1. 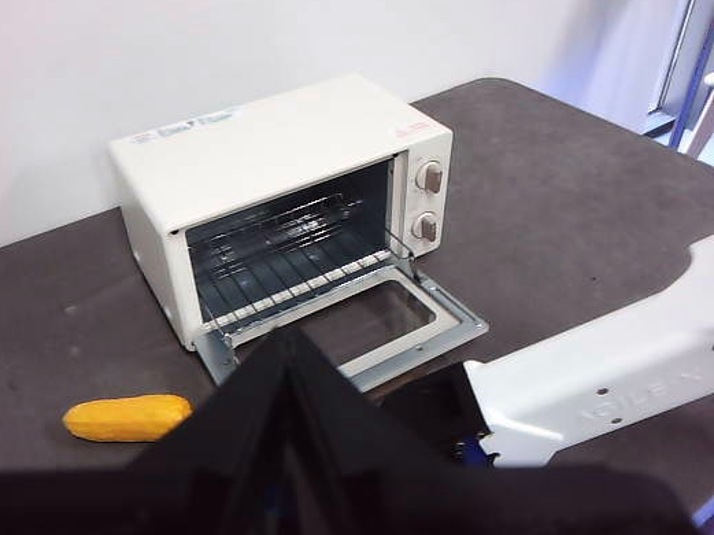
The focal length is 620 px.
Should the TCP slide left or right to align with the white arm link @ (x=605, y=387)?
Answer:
right
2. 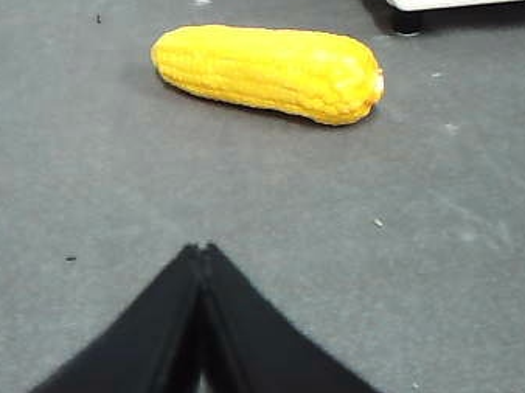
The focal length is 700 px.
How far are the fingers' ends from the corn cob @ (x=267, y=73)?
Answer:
243 mm
